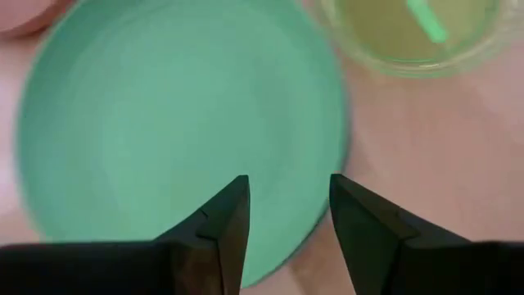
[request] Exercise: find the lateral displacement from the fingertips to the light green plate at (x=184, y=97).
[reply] 7.3 centimeters to the left, approximately.
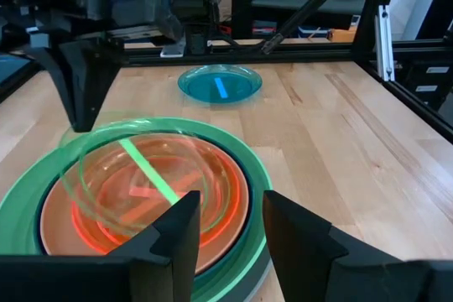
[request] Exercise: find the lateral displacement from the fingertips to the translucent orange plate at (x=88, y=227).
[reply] 11.1 centimeters to the left, approximately.
